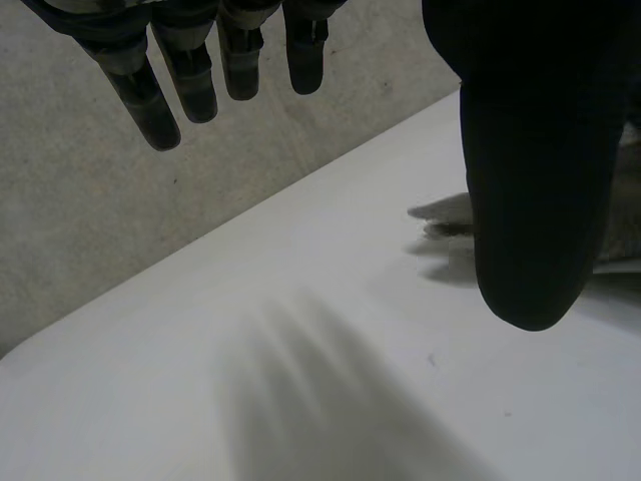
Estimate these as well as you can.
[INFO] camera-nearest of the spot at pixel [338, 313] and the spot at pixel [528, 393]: spot at pixel [528, 393]
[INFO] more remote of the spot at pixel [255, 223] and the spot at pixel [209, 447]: spot at pixel [255, 223]
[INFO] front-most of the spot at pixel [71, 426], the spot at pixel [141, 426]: spot at pixel [141, 426]
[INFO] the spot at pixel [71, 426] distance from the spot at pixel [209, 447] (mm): 169
